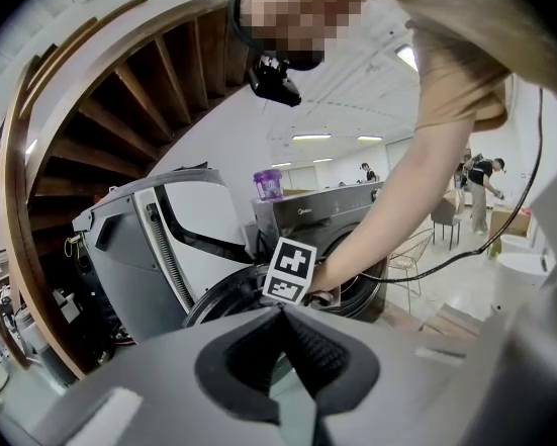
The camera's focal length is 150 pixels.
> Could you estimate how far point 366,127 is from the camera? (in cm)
About 371.9 cm
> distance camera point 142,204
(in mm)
About 422 mm
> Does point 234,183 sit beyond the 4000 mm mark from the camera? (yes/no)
No
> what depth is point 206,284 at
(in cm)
About 53.1 cm
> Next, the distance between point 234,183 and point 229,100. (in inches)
About 42.9 in
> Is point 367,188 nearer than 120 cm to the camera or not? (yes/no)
Yes
